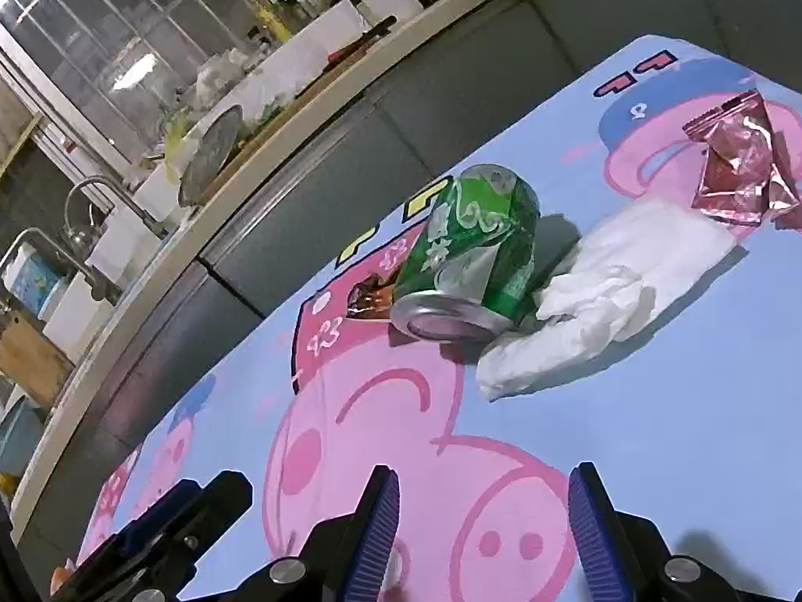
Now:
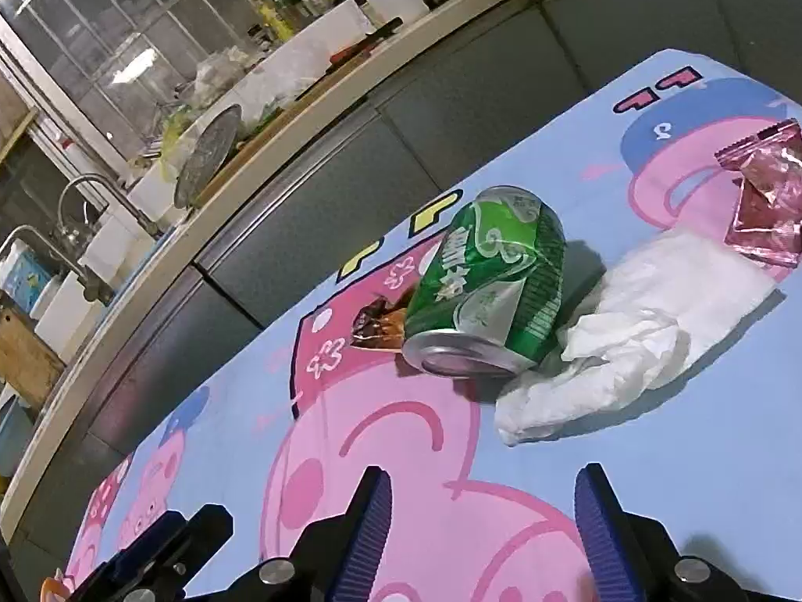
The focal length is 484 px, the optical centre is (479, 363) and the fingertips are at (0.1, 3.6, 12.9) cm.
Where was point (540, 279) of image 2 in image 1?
[514, 244]
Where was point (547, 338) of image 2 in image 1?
[523, 299]
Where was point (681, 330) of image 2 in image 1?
[646, 285]
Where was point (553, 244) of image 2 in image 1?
[526, 212]
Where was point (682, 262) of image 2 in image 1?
[651, 225]
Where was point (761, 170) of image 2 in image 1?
[724, 139]
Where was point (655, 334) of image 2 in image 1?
[622, 290]
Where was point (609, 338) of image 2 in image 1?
[579, 296]
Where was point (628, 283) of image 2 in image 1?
[600, 247]
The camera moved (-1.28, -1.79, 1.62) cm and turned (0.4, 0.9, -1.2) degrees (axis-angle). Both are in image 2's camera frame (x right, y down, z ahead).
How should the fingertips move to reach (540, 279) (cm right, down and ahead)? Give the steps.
Same point in image 1: (514, 244)
Lens distortion: small
Corrected for the turn = (514, 244) rotated by (-0.4, -0.9, 1.2) degrees = (509, 248)
Shift in x = 509 - 540 = -31 px
Pixels from centre = 509 - 479 = 30 px
Depth = (focal length · move right - pixels from centre · move ahead) / shift = (484 · (-1.28) - 30 · 1.62) / (-31) = (-619.52 - 48.6) / (-31) = -668.12 / (-31) = 21.6 cm
Right of the camera = (x - centre x) · depth / focal length = (540 - 479) · 21.6 / 484 = 2.7 cm
Down from the camera = (y - centre y) · depth / focal length = (279 - 363) · 21.6 / 484 = -3.7 cm
From the fingertips = (right, down, depth) - fingertips = (2.7, -3.7, 21.6) - (0.1, 3.6, 12.9) = (2.6, -7.3, 8.7) cm
Between the fingers? no
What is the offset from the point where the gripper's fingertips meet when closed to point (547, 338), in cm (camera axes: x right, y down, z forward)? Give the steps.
Same point in image 1: (523, 299)
Lens distortion: small
Corrected for the turn = (523, 299) rotated by (-0.4, -0.9, 1.2) degrees = (517, 303)
Shift in y = 303 - 338 = -35 px
Pixels from centre = 303 - 363 = -60 px
Depth = (focal length · move down - pixels from centre · move ahead) / shift = (484 · (-1.79) - (-60) · 1.62) / (-35) = (-866.36 - (-97.2)) / (-35) = -769.16 / (-35) = 22.0 cm
Right of the camera = (x - centre x) · depth / focal length = (547 - 479) · 22.0 / 484 = 3.1 cm
Down from the camera = (y - centre y) · depth / focal length = (338 - 363) · 22.0 / 484 = -1.1 cm
From the fingertips = (right, down, depth) - fingertips = (3.1, -1.1, 22.0) - (0.1, 3.6, 12.9) = (3.0, -4.7, 9.1) cm
Between the fingers? no
